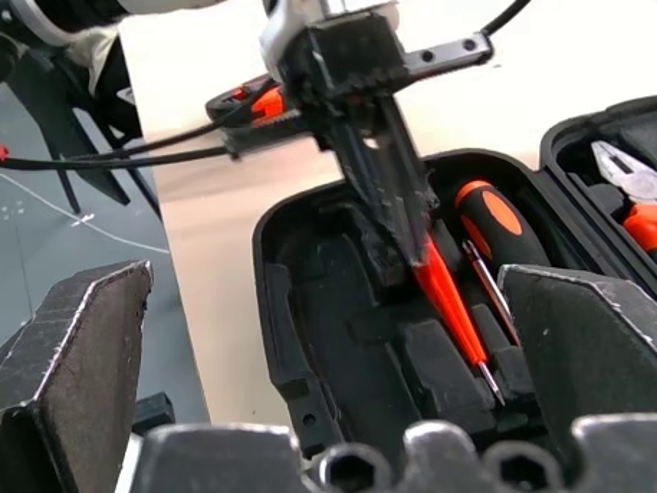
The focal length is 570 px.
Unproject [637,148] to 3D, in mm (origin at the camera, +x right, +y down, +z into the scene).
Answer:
(152, -48, 292)

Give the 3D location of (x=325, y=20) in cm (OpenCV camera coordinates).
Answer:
(-0.1, -8.1, 20.7)

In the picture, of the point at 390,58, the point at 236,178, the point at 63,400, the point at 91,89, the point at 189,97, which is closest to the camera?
the point at 63,400

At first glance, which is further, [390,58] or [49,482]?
[390,58]

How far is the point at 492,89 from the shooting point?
38.2cm

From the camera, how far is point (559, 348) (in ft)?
0.282

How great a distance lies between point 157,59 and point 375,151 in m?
0.313

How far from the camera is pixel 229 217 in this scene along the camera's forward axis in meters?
0.328

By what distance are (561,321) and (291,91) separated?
188 mm

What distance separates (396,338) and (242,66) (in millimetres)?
288

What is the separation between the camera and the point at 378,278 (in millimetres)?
260

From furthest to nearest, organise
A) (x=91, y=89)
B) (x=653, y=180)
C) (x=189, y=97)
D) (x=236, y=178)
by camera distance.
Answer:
(x=91, y=89), (x=189, y=97), (x=236, y=178), (x=653, y=180)

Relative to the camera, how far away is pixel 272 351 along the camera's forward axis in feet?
0.746

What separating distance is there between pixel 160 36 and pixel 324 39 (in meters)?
0.347

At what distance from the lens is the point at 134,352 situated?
0.091 m

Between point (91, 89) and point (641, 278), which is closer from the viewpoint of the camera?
point (641, 278)

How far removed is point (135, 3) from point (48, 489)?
260mm

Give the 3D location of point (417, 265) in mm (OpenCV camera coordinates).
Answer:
(38, 8, 246)

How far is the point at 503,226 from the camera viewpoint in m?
0.262

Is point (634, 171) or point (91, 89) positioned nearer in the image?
point (634, 171)

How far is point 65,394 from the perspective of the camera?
62 millimetres

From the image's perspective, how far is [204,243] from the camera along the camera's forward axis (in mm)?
316

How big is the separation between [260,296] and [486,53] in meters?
0.145
